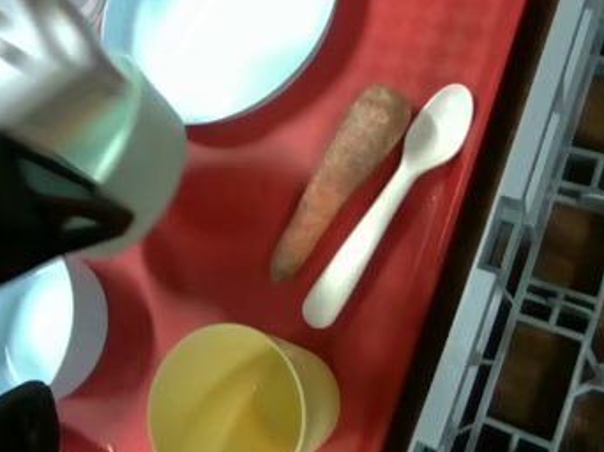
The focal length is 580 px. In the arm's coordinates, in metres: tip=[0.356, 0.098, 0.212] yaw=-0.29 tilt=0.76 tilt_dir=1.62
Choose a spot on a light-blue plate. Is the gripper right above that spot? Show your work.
Light-blue plate: pixel (219, 7)
Where the gripper would land: (432, 387)
Offset right in the picture ~ -0.155 m
Offset up in the picture ~ 0.254 m
Picture right, in the arm's axes = (cos(yaw), sin(yaw)) = (cos(-0.29), sin(-0.29)) = (0.958, -0.286)
Picture up, in the arm's axes = (-sin(yaw), cos(yaw)) = (0.286, 0.958)
Move = offset right * picture right + offset up * picture up = -0.155 * (0.958, -0.286) + 0.254 * (0.286, 0.958) = (-0.076, 0.288) m
New position = tip + move = (0.356, 0.098) + (-0.076, 0.288) = (0.280, 0.386) m
Length of the move = sqrt((-0.076)**2 + 0.288**2) = 0.298 m
Lined up (within 0.02 m)? 0.298 >= 0.02, so no
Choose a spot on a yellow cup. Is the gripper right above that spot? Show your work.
Yellow cup: pixel (242, 399)
Where the gripper would land: (432, 387)
Offset right in the picture ~ -0.120 m
Offset up in the picture ~ -0.012 m
Picture right, in the arm's axes = (cos(yaw), sin(yaw)) = (cos(-0.29), sin(-0.29)) = (0.958, -0.286)
Picture up, in the arm's axes = (-sin(yaw), cos(yaw)) = (0.286, 0.958)
Move = offset right * picture right + offset up * picture up = -0.120 * (0.958, -0.286) + (-0.012) * (0.286, 0.958) = (-0.118, 0.023) m
New position = tip + move = (0.356, 0.098) + (-0.118, 0.023) = (0.238, 0.121) m
Length of the move = sqrt((-0.118)**2 + 0.023**2) = 0.120 m
Lined up (within 0.02 m)? 0.120 >= 0.02, so no
